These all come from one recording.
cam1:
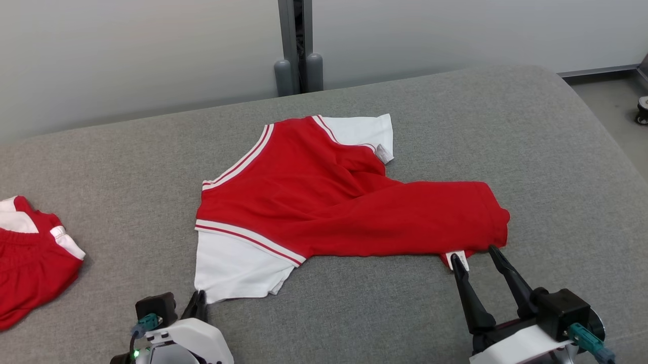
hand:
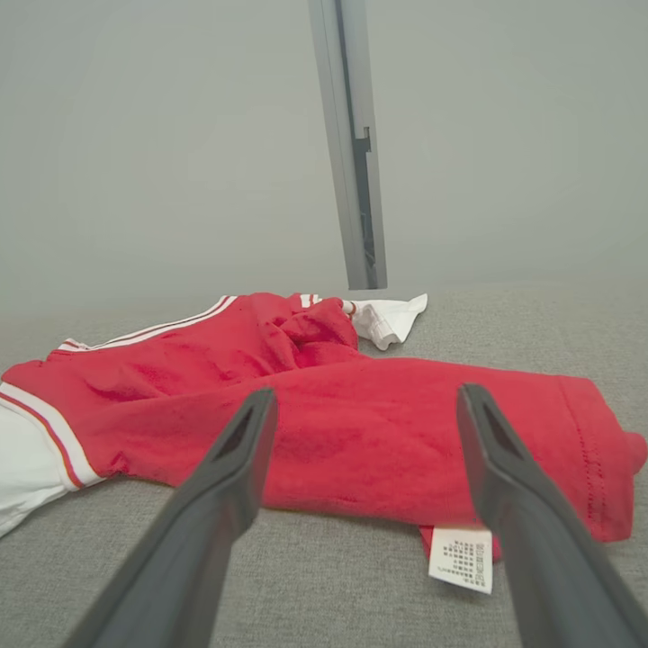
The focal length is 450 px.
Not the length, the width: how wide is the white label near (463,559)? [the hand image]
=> 26 millimeters
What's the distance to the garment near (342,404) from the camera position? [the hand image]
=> 240 millimeters
